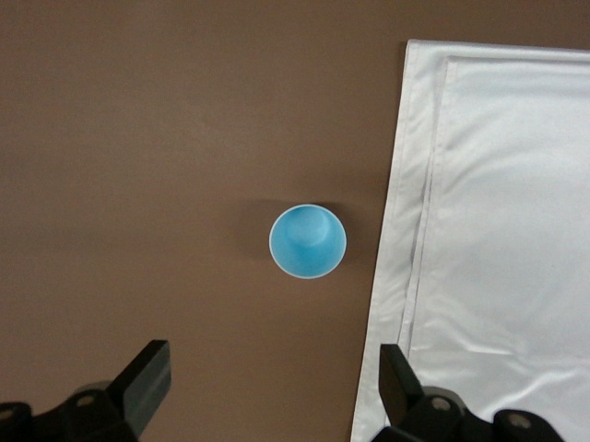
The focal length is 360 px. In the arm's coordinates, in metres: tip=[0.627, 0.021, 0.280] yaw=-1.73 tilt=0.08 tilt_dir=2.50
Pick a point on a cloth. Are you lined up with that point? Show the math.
Cloth: at (482, 278)
Going straight down, the gripper lands at: (297, 240)
Gap right in the picture ≈ 0.229 m
Gap up in the picture ≈ -0.050 m
Picture right, in the arm's axes = (cos(yaw), sin(yaw)) = (cos(-1.73), sin(-1.73)) = (-0.159, -0.987)
Picture up, in the arm's axes = (-sin(yaw), cos(yaw)) = (0.987, -0.159)
Move = gap right · picture right + gap up · picture up = 0.229 · (-0.159, -0.987) + (-0.050) · (0.987, -0.159) = (-0.086, -0.218) m
Target = tip + move = (0.627, 0.021) + (-0.086, -0.218) = (0.541, -0.197) m
Length of the move = √((-0.086)² + (-0.218)²) = 0.234 m
Lined up (within 0.02 m)? 0.234 ≥ 0.02, so no
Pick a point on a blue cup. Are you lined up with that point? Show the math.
Blue cup: at (308, 235)
Going straight down, the gripper lands at: (297, 240)
Gap right in the picture ≈ 0.013 m
Gap up in the picture ≈ 0.006 m
Picture right, in the arm's axes = (cos(yaw), sin(yaw)) = (cos(-1.73), sin(-1.73)) = (-0.159, -0.987)
Picture up, in the arm's axes = (-sin(yaw), cos(yaw)) = (0.987, -0.159)
Move = gap right · picture right + gap up · picture up = 0.013 · (-0.159, -0.987) + 0.006 · (0.987, -0.159) = (0.004, -0.014) m
Target = tip + move = (0.627, 0.021) + (0.004, -0.014) = (0.631, 0.007) m
Length of the move = √(0.004² + (-0.014)²) = 0.015 m
Lined up (within 0.02 m)? 0.015 < 0.02, so yes
